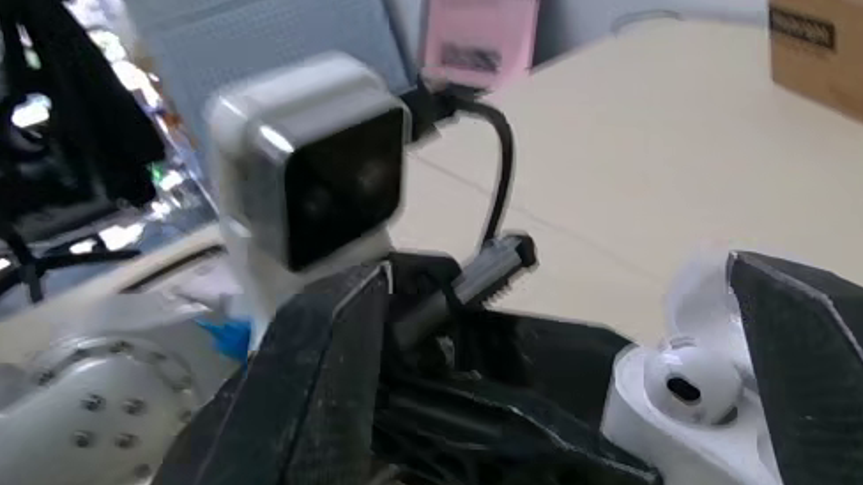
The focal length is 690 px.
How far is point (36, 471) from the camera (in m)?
0.221
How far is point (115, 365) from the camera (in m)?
0.224
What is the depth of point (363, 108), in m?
0.184
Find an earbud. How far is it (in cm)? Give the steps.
Pixel: (692, 384)
Edges: (647, 361), (736, 405)
Span in pixels = √((736 - 647)² + (405 - 361)²) = 99 px
Actual span ≈ 1.8 cm
Depth = focal length · actual span / span in pixels = 690 · 1.8 / 99 = 12.5 cm
